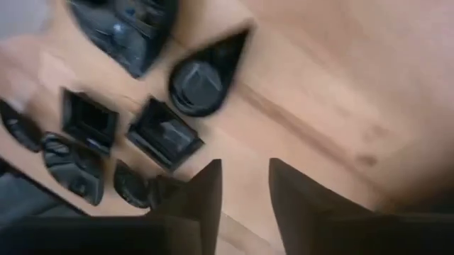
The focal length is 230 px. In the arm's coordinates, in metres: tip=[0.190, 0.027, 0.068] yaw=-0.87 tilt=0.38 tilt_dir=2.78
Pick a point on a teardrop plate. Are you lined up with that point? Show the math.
Teardrop plate: at (202, 78)
Spot straight below the gripper: (275, 100)
Offset right in the picture ~ -0.053 m
Offset up in the picture ~ 0.016 m
Picture right, in the arm's axes = (cos(yaw), sin(yaw)) = (cos(-0.87), sin(-0.87)) = (0.645, -0.764)
Picture up, in the arm's axes = (-sin(yaw), cos(yaw)) = (0.764, 0.645)
Move = offset right * picture right + offset up * picture up = -0.053 * (0.645, -0.764) + 0.016 * (0.764, 0.645) = (-0.022, 0.051) m
Goal = tip + move = (0.190, 0.027) + (-0.022, 0.051) = (0.168, 0.078) m
Length of the move = sqrt((-0.022)**2 + 0.051**2) = 0.056 m
Lined up (within 0.02 m)? 0.056 >= 0.02, so no
